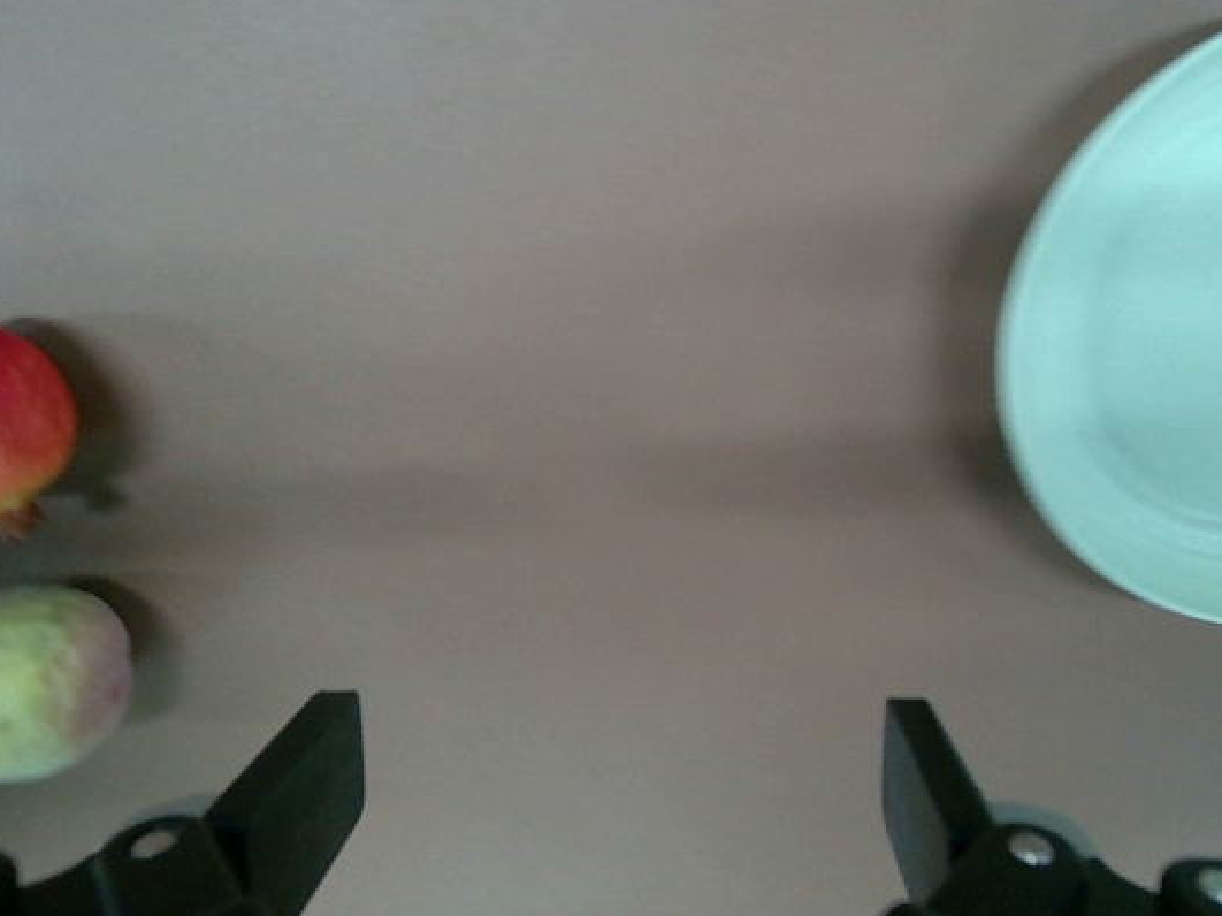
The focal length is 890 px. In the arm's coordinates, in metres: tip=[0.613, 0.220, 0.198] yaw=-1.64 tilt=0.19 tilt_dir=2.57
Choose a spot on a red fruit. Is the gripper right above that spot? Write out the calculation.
Red fruit: at (10, 403)
Going straight down, the gripper lands at: (703, 405)
Offset right in the image ≈ -0.256 m
Offset up in the image ≈ 0.010 m
Image right, in the arm's axes = (cos(yaw), sin(yaw)) = (cos(-1.64), sin(-1.64)) = (-0.069, -0.998)
Image up, in the arm's axes = (-sin(yaw), cos(yaw)) = (0.998, -0.069)
Move = offset right * image right + offset up * image up = -0.256 * (-0.069, -0.998) + 0.010 * (0.998, -0.069) = (0.028, 0.255) m
Goal = tip + move = (0.613, 0.220) + (0.028, 0.255) = (0.641, 0.475) m
Length of the move = sqrt(0.028^2 + 0.255^2) = 0.257 m
Lined up (within 0.02 m)? 0.257 >= 0.02, so no
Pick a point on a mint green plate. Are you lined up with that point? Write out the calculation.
Mint green plate: at (1207, 350)
Going straight down, the gripper lands at: (703, 405)
Offset right in the image ≈ 0.188 m
Offset up in the image ≈ 0.024 m
Image right, in the arm's axes = (cos(yaw), sin(yaw)) = (cos(-1.64), sin(-1.64)) = (-0.069, -0.998)
Image up, in the arm's axes = (-sin(yaw), cos(yaw)) = (0.998, -0.069)
Move = offset right * image right + offset up * image up = 0.188 * (-0.069, -0.998) + 0.024 * (0.998, -0.069) = (0.011, -0.189) m
Goal = tip + move = (0.613, 0.220) + (0.011, -0.189) = (0.624, 0.031) m
Length of the move = sqrt(0.011^2 + (-0.189)^2) = 0.189 m
Lined up (within 0.02 m)? 0.189 >= 0.02, so no
